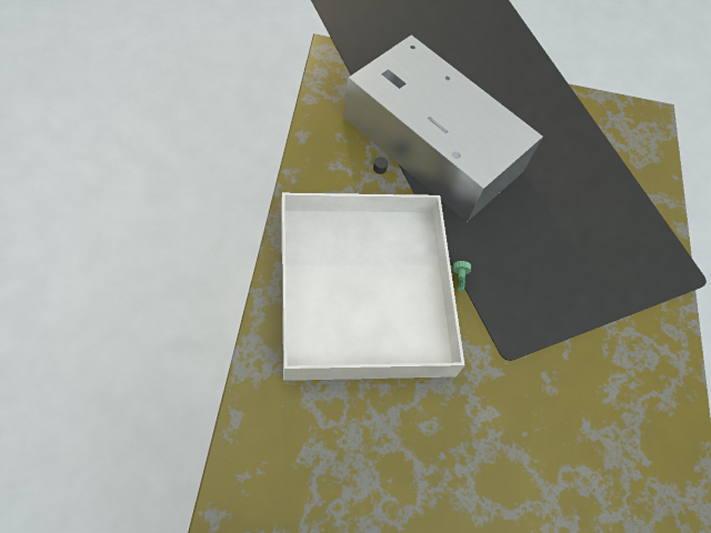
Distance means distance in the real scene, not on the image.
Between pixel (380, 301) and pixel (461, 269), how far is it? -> 10.0 cm
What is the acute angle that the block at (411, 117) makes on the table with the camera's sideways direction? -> 44°
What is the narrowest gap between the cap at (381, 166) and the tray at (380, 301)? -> 5.5 cm
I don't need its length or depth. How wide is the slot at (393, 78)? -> 1.3 cm
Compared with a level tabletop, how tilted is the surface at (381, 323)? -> 0°
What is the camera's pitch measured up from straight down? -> 29°
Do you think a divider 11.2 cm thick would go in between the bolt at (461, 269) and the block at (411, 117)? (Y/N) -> N
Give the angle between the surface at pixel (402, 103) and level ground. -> 0°
